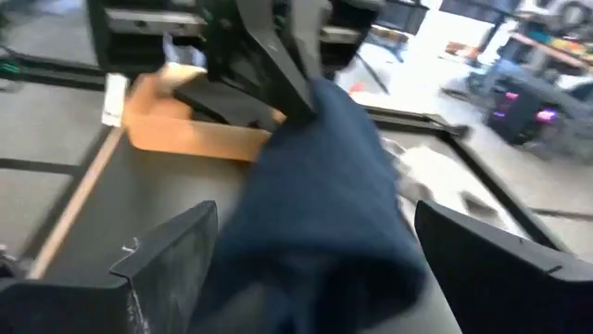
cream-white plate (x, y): not found
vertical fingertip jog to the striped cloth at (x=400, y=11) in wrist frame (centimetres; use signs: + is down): no striped cloth visible
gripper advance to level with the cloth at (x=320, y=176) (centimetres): 2.9
